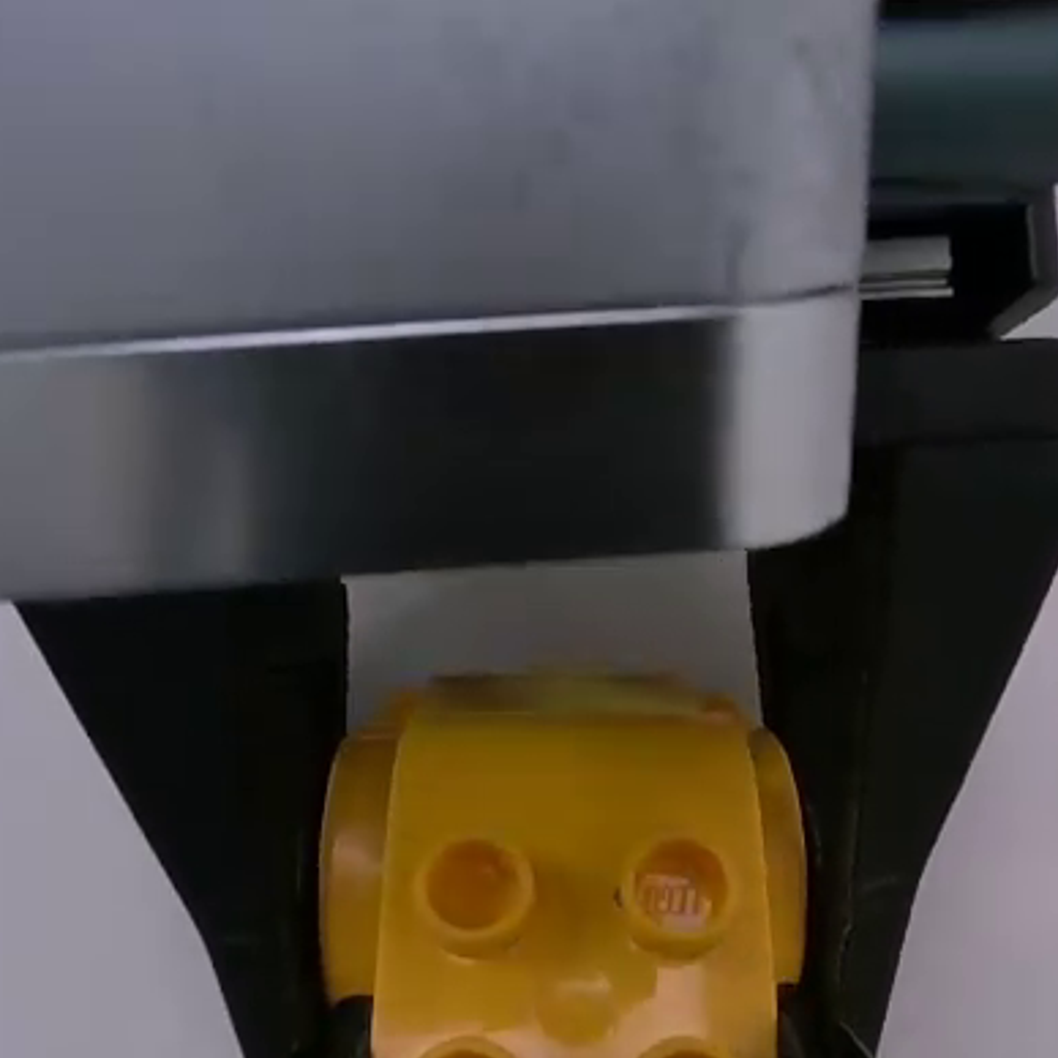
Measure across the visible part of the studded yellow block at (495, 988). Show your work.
Physical span ≈ 4.0 cm
Endpoints: (331, 988), (778, 988)
Apparent span = 778 − 331 = 447 px
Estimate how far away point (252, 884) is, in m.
0.106
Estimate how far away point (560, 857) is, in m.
0.094
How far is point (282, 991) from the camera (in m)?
0.110
